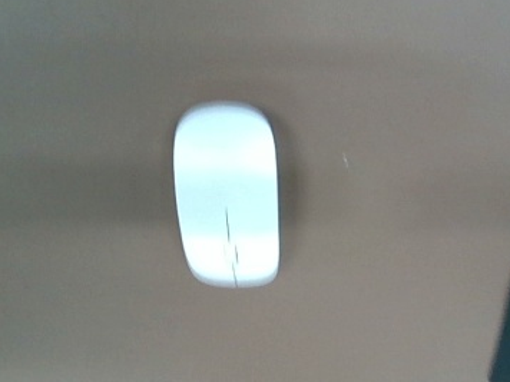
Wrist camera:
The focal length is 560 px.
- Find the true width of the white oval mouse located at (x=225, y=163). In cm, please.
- approximately 5.9 centimeters
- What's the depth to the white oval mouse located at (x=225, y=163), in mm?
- approximately 318 millimeters
